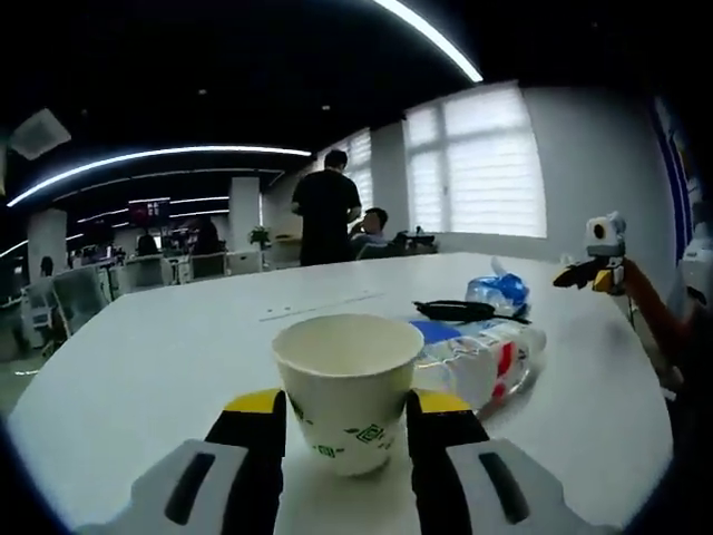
From the camera's viewpoint, the farther of the spot at pixel x=394, y=249 and the spot at pixel x=339, y=284 is the spot at pixel x=394, y=249.
From the camera's viewpoint, the farther of the spot at pixel x=429, y=187 and the spot at pixel x=198, y=163 is the spot at pixel x=198, y=163.
From the camera's viewpoint, the farther of the spot at pixel x=341, y=444 and the spot at pixel x=241, y=302 is the spot at pixel x=241, y=302.
The photo places the spot at pixel x=448, y=240 at a depth of 8.2 feet.
